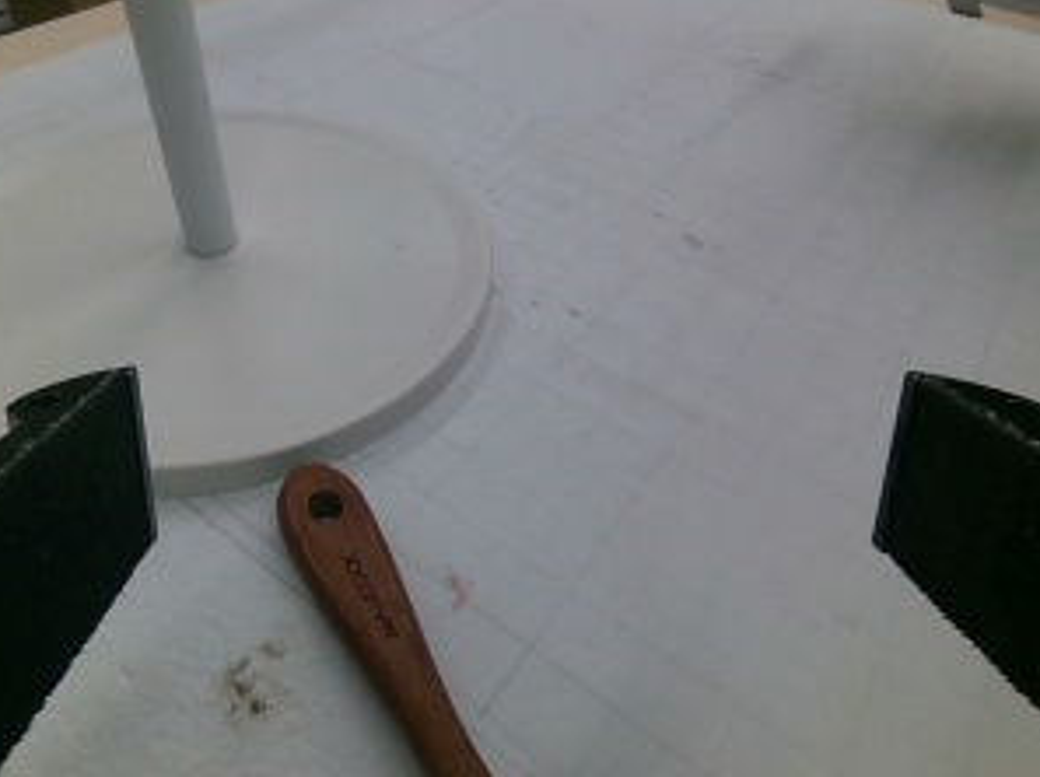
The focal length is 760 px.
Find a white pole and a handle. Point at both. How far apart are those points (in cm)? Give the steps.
White pole: at (173, 68), depth ~ 22.7 cm
Handle: at (327, 523), depth ~ 19.5 cm
Gap across the image ~ 13.9 cm
Depth gap = 22.7 - 19.5 = 3.2 cm
Distance = sqrt(gap across the image**2 + depth gap**2) = sqrt(13.9**2 + 3.2**2) = 14.3 cm
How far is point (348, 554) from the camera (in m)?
0.189
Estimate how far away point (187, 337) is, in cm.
24.4
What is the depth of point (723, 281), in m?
0.298
